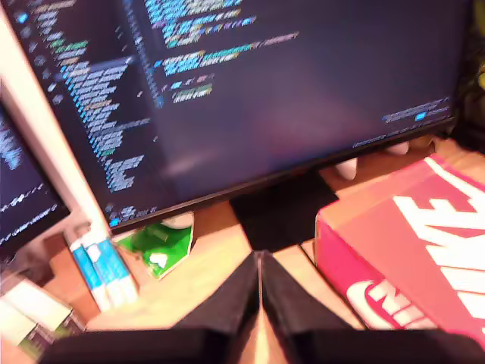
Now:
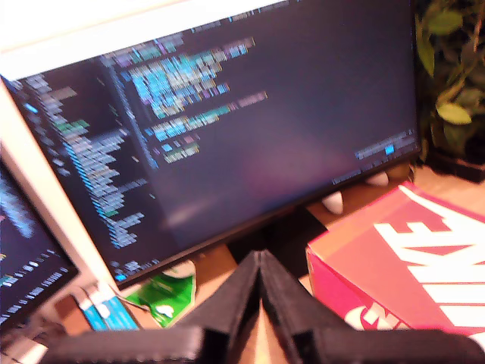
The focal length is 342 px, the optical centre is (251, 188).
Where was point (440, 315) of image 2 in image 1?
[457, 302]
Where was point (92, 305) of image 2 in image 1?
[82, 247]
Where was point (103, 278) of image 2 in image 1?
[95, 221]
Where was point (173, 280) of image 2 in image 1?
[170, 230]
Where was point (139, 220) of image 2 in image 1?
[137, 163]
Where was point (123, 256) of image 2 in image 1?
[119, 200]
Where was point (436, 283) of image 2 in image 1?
[456, 268]
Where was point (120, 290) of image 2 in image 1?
[113, 234]
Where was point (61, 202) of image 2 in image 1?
[52, 133]
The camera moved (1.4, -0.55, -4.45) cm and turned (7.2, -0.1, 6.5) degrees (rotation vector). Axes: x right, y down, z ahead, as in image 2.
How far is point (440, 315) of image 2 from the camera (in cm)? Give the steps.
Match in image 1: (457, 302)
Lens distortion: small
With the camera's turn undone = (457, 302) rotated by (-7.2, 0.1, -6.5) degrees = (482, 326)
Parallax in x = 482 - 440 = 42 px
Pixels from centre = 482 - 251 = 231 px
Depth = (focal length × move right - pixels from centre × move ahead) / parallax = (342 × 1.4 - 231 × (-4.45)) / 42 = (478.8 - (-1027.95)) / 42 = 1506.75 / 42 = 35.9 cm
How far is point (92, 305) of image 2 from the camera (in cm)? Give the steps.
Match in image 1: (82, 247)
Lens distortion: small
With the camera's turn undone = (82, 247) rotated by (-7.2, 0.1, -6.5) degrees = (88, 312)
Parallax in y = 312 - 305 = 7 px, too small to triangulate
Estimated depth ≈ 56.5 cm
